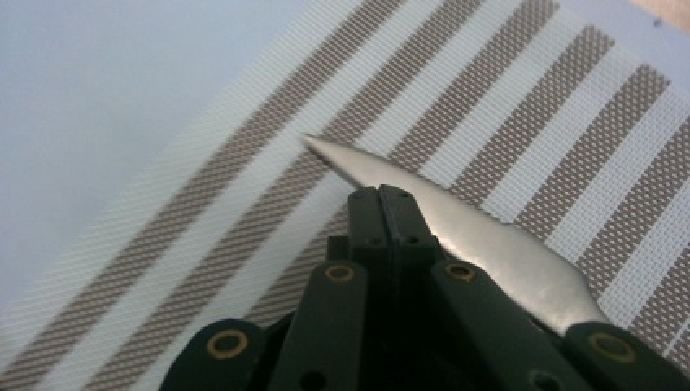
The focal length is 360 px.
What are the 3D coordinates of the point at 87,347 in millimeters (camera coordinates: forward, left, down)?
(114, 84, 50)

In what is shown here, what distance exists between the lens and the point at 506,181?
0.396 ft

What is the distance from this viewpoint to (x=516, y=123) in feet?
0.41

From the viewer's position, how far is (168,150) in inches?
4.95

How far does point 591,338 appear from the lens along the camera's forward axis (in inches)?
2.23

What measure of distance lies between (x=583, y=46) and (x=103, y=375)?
0.661 ft

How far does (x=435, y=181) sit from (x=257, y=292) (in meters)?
0.07

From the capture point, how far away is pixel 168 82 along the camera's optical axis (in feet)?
0.43

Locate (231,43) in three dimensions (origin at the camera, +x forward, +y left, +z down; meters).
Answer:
(0.133, 0.043, -0.057)

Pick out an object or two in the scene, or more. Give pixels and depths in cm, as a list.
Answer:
- striped mat (519, 105): 12.6 cm
- thin metal blade (456, 224): 9.7 cm

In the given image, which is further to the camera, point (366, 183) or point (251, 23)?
point (251, 23)

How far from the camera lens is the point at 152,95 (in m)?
0.13

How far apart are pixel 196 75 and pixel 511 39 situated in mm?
119

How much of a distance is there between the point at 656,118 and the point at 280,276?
142mm

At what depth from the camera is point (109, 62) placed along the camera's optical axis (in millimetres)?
133

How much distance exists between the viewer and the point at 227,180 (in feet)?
0.40
